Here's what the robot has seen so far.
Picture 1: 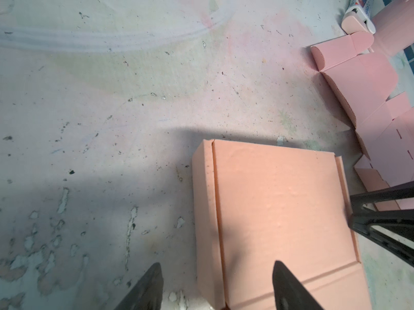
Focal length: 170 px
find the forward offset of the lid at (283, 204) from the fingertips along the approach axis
2.1 inches

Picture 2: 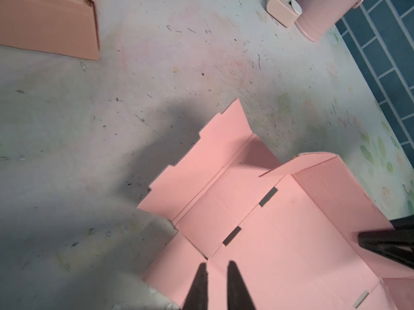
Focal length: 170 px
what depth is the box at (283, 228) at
6.9 inches

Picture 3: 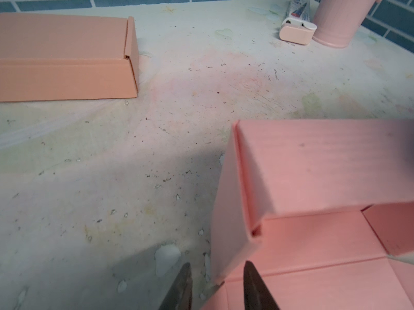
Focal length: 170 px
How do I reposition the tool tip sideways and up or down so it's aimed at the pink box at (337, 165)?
1.6 inches to the right; 2.5 inches up

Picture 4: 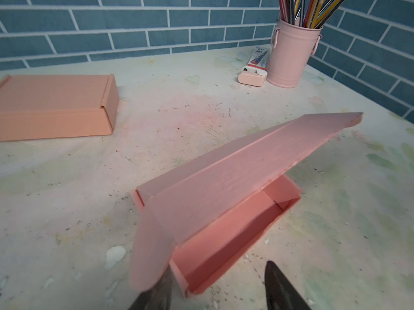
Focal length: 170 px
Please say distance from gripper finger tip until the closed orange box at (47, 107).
12.2 inches

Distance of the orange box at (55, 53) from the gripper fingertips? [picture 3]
9.7 inches

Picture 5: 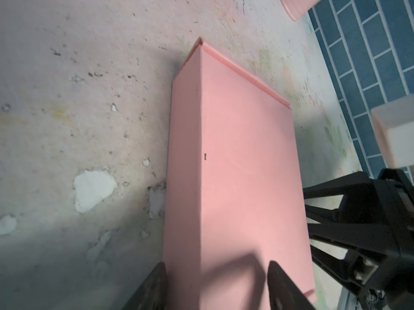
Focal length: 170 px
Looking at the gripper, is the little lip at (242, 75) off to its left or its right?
right

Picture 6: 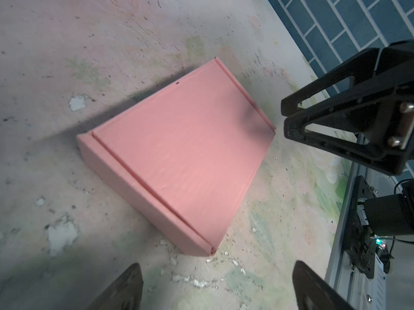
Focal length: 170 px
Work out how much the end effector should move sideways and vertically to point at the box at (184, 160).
0.8 inches to the left; 1.4 inches up

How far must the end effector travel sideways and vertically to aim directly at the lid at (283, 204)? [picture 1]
2.2 inches to the right; 0.0 inches up

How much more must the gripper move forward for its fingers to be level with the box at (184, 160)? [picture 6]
2.1 inches

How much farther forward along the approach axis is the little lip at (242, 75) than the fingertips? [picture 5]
3.2 inches

